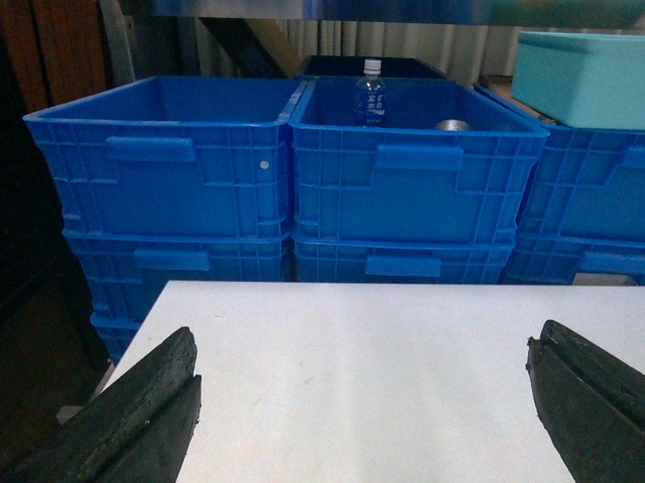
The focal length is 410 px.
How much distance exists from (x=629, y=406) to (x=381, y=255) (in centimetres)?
49.6

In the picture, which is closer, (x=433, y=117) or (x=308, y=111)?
(x=308, y=111)

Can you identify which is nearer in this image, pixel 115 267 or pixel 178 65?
pixel 115 267

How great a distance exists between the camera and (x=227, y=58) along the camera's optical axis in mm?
1328

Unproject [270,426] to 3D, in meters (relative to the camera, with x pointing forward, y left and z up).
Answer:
(0.372, 0.055, -0.162)

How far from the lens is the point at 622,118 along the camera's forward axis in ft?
1.647

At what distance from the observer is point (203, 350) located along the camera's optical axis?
454mm

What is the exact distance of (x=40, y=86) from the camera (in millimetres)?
759

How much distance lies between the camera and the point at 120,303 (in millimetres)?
618

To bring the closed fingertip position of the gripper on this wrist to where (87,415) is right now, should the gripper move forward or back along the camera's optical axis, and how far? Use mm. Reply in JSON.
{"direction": "back", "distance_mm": 27}

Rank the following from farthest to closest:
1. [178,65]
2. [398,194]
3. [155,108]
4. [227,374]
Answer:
[178,65], [155,108], [398,194], [227,374]

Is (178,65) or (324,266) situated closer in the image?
(324,266)

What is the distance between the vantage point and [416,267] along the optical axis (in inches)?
22.31

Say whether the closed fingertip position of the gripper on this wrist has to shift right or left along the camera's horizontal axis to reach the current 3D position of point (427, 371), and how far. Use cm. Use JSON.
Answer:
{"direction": "right", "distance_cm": 9.5}

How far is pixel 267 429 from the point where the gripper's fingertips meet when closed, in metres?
0.310

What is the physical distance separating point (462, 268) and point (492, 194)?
0.115 meters

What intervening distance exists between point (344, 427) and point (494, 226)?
1.107ft

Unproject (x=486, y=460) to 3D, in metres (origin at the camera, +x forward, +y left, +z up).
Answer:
(0.347, -0.133, -0.181)

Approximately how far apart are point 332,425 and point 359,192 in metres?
0.283

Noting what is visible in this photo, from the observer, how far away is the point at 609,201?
1.853 ft

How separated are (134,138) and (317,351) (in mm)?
329

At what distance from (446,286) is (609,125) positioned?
28.6 cm

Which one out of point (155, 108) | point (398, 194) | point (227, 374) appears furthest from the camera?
point (155, 108)

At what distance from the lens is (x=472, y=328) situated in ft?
1.620

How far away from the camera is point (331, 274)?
1.940 ft

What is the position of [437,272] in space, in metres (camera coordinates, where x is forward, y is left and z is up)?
(0.568, -0.149, -0.031)

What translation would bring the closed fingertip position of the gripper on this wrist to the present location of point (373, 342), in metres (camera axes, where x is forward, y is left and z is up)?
(0.372, -0.040, -0.085)
